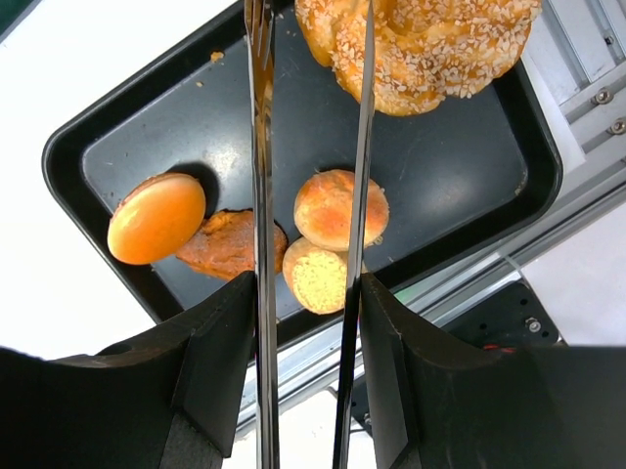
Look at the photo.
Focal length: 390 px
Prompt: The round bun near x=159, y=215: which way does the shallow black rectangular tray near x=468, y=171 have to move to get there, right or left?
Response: Left.

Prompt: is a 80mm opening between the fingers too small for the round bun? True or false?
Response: False.

